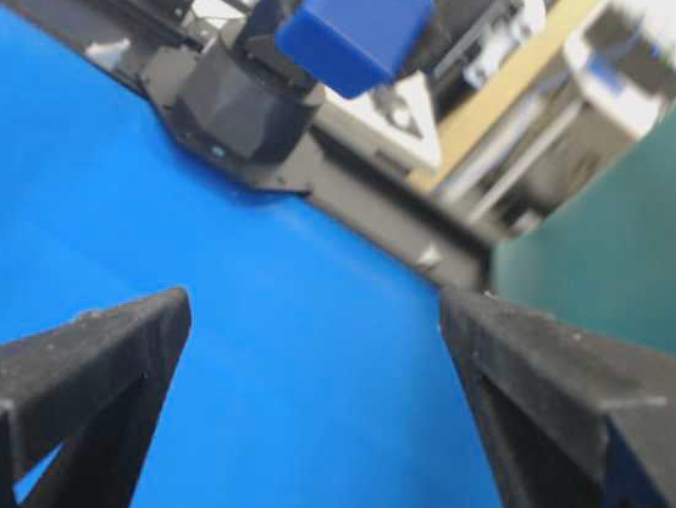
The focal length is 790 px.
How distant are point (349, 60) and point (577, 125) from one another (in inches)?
115.57

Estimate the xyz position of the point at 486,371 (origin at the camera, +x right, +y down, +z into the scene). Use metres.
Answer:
(0.025, 0.020, 0.133)

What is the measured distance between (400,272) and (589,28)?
6.502ft

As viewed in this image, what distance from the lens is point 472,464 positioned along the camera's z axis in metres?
0.706

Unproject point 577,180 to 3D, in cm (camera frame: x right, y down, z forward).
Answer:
(96.2, -29.6, 320.4)

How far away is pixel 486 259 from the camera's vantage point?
1.009m

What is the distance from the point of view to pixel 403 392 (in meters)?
0.710

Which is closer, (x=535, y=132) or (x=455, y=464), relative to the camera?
(x=455, y=464)

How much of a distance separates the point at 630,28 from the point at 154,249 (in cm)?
229.3

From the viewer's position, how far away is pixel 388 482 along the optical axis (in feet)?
2.037

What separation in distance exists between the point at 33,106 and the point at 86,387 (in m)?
0.598

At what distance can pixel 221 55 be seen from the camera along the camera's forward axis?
738mm

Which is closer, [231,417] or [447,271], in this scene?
[231,417]

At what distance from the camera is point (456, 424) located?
0.730m

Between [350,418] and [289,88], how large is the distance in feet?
1.032

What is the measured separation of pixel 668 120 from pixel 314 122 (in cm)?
39.7

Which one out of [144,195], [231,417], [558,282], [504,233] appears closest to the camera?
[231,417]

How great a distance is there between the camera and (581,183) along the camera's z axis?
3.204m

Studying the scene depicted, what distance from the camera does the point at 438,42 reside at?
1.029ft

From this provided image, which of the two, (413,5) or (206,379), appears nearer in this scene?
(413,5)

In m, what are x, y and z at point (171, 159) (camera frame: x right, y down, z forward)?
(-0.151, -0.086, 0.719)

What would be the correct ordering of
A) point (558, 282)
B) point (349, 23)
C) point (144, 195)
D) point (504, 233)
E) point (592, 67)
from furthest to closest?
1. point (504, 233)
2. point (592, 67)
3. point (558, 282)
4. point (144, 195)
5. point (349, 23)

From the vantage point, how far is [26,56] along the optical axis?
26.87 inches
